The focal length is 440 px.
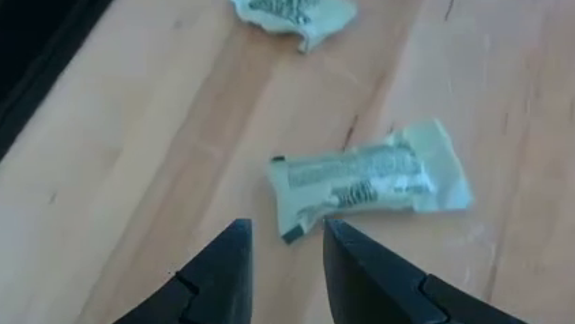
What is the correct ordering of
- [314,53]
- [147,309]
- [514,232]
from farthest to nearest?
1. [314,53]
2. [514,232]
3. [147,309]

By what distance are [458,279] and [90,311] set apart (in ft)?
0.372

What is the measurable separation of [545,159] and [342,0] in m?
0.095

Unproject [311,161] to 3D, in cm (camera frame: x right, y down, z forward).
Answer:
(0.7, 0.0, 14.2)

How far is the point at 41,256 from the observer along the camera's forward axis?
151 mm

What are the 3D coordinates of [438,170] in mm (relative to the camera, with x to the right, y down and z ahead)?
(45, 3, 138)

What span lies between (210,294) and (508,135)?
117mm

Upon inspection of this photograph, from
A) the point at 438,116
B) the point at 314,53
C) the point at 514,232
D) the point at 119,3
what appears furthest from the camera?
the point at 119,3

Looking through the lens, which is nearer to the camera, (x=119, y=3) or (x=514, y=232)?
(x=514, y=232)

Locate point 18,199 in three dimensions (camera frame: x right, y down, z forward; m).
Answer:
(-0.105, 0.015, 0.165)

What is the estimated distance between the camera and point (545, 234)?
13.0cm

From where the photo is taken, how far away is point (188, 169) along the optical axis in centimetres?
15.9

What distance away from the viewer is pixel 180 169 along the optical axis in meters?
0.159

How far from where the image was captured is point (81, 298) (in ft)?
0.463

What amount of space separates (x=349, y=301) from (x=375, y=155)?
0.065 m

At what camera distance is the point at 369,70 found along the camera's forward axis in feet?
0.547

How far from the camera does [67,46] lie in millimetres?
202

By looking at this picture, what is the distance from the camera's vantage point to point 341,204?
0.442 ft

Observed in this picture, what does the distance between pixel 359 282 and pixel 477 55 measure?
0.116 metres

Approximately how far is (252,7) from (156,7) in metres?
0.051

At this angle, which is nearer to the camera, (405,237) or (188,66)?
(405,237)

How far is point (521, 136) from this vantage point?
0.145 m

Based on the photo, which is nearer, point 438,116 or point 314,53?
point 438,116
